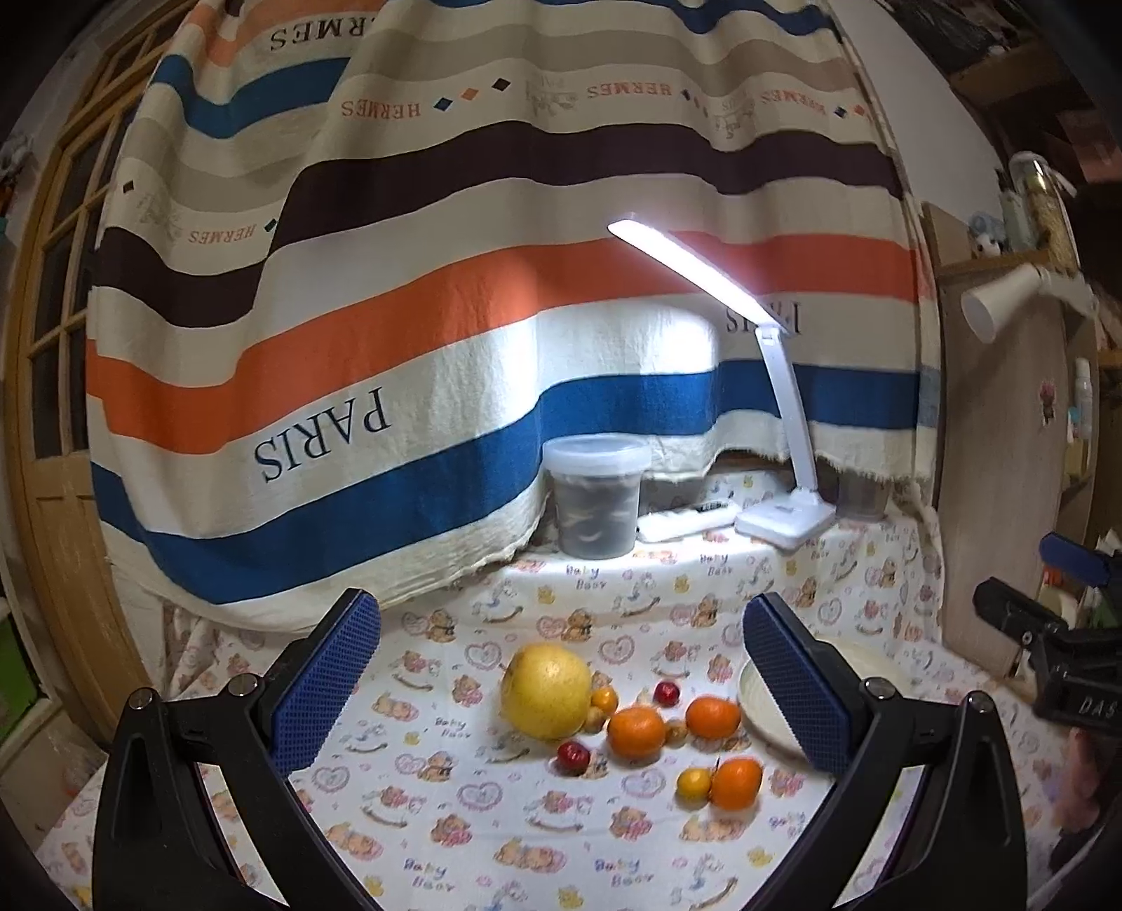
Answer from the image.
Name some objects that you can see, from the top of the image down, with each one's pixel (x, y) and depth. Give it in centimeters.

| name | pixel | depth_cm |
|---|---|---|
| plastic bucket with lid | [597, 478] | 38.0 |
| white desk lamp | [787, 521] | 41.2 |
| yellow pomelo | [545, 688] | 31.7 |
| small yellow citrus fruit | [605, 699] | 36.6 |
| white plate | [761, 713] | 33.3 |
| orange tangerine | [707, 717] | 31.0 |
| orange tangerine | [634, 731] | 30.4 |
| small yellow citrus fruit | [693, 784] | 24.9 |
| orange tangerine | [735, 784] | 22.9 |

